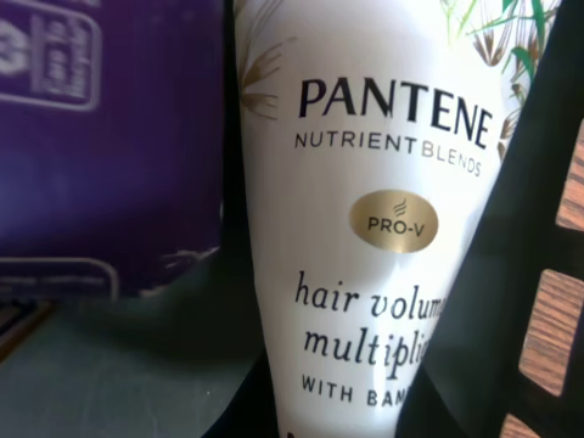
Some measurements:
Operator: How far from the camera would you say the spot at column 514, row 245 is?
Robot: approximately 9.4 cm
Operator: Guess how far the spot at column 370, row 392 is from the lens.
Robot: approximately 5.9 cm
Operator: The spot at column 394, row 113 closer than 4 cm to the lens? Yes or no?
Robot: no
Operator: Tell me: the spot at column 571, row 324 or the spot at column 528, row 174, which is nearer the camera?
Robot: the spot at column 528, row 174
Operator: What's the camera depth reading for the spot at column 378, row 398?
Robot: approximately 6.3 cm
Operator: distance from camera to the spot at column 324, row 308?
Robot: approximately 6.0 cm
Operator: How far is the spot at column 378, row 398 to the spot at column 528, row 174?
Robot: approximately 6.5 cm
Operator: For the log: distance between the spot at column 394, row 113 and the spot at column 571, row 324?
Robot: approximately 13.8 cm
